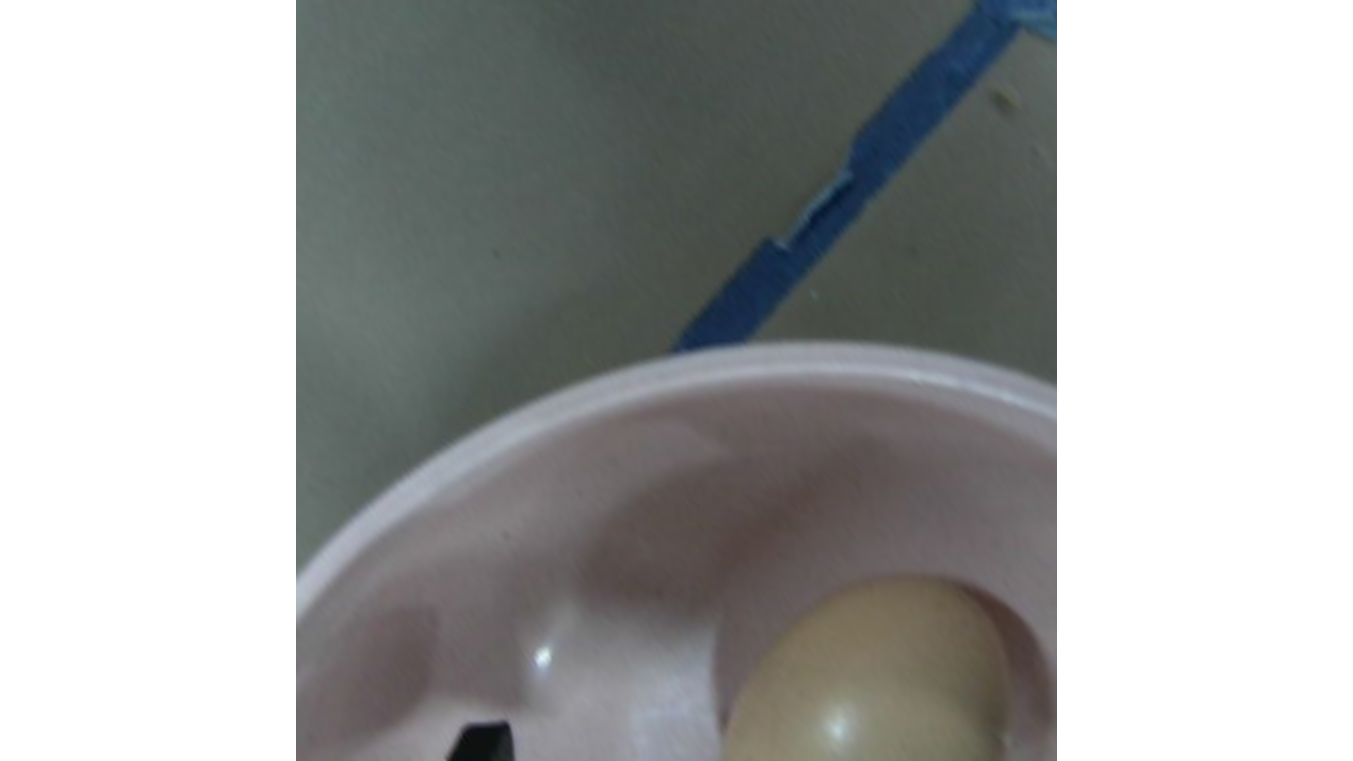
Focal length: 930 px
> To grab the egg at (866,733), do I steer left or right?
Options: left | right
right
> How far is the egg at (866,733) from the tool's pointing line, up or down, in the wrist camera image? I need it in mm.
Up: 7 mm.
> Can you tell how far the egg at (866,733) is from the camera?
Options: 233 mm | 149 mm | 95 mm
149 mm
